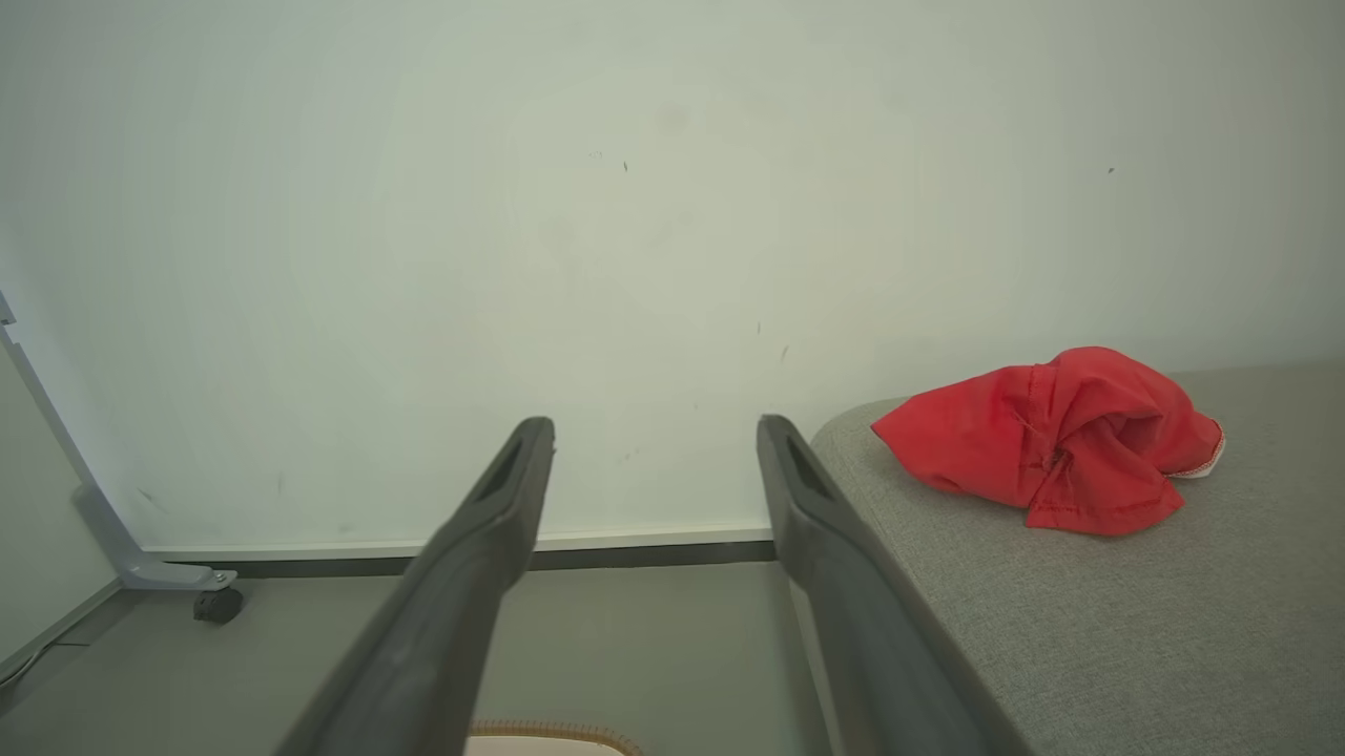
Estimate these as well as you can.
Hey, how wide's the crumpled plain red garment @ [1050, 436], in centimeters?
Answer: Around 11.1 cm
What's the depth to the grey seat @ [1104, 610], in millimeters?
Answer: Around 267 mm
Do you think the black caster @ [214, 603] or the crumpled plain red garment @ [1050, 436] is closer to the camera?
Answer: The crumpled plain red garment
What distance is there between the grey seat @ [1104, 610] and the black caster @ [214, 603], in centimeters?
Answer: Around 107.1 cm
